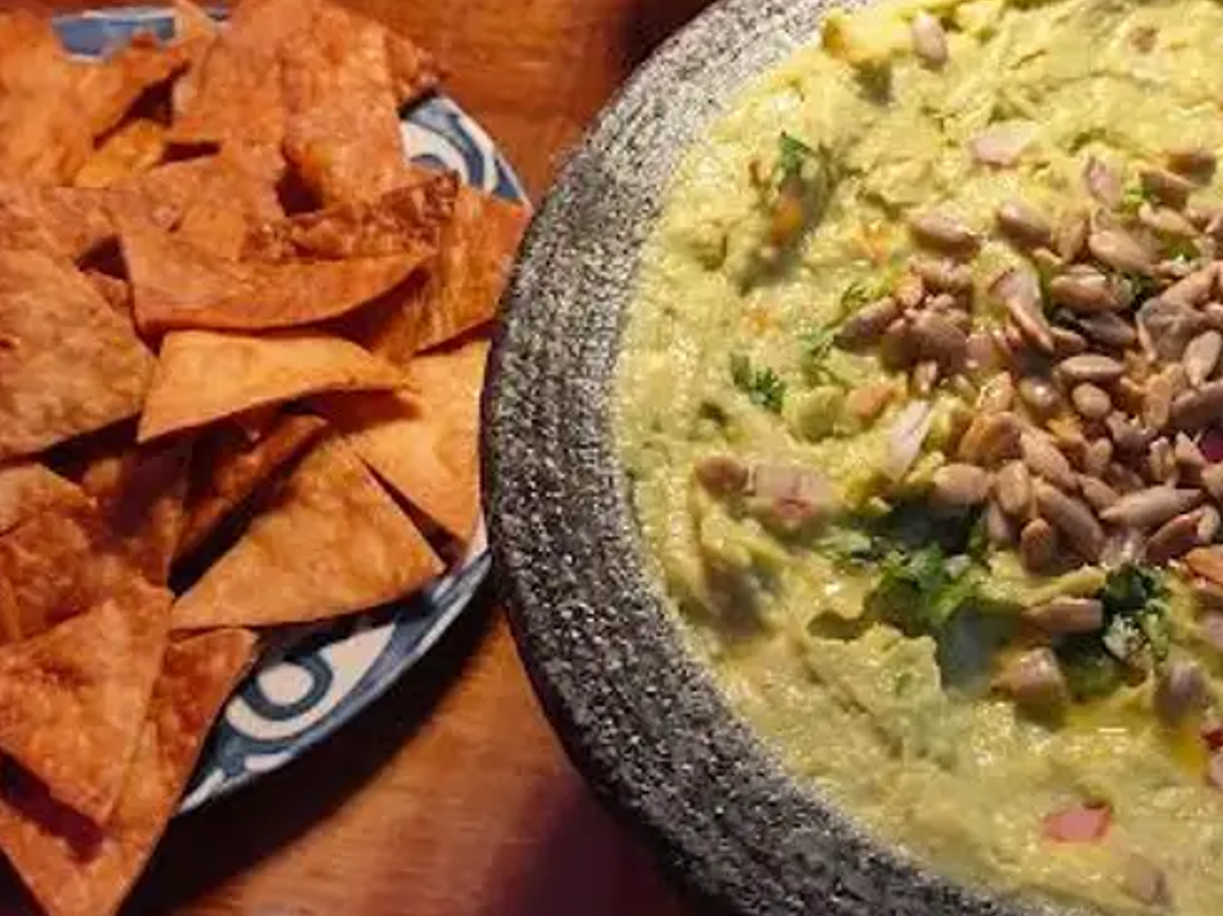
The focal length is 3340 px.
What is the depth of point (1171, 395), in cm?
63.8
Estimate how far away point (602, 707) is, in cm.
60.8
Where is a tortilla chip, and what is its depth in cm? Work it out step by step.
Location: (141, 807)
Edge pixels: (38, 902), (245, 632)
Apparent size = √((245 − 38)² + (902 − 632)²) = 340 px
True size ≈ 7.0 cm
Distance from the camera = focal length × true size ÷ apparent size = 3340 × 7.0 ÷ 340 = 68.8 cm
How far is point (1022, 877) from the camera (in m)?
0.590
